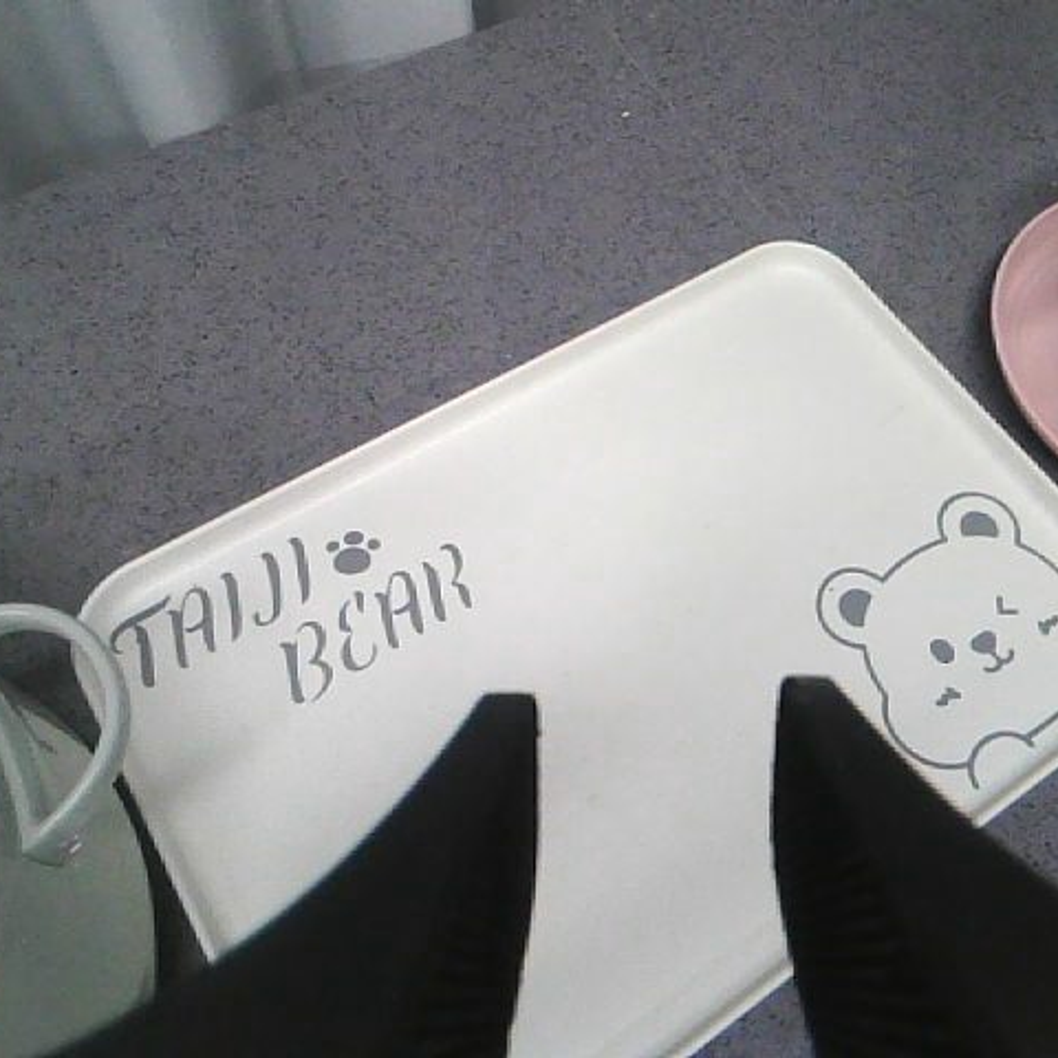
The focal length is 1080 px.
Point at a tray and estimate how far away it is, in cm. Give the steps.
Position in the image: (735, 490)
Endpoints: (487, 386), (784, 976)
Span in the image = √((784 - 487)² + (976 - 386)²) = 661 px
True span ≈ 26.2 cm
Distance = focal length × true span / span in the image = 1080 × 26.2 / 661 = 42.8 cm
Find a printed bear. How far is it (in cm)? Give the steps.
Position in the image: (975, 633)
Endpoints: (915, 549), (1043, 728)
Span in the image = √((1043 - 915)² + (728 - 549)²) = 220 px
True span ≈ 8.5 cm
Distance = focal length × true span / span in the image = 1080 × 8.5 / 220 = 41.7 cm
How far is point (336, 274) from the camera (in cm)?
51.2
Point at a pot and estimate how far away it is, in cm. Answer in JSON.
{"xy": [60, 893], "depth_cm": 29.1}
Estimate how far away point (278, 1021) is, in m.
0.061
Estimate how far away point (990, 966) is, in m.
0.067
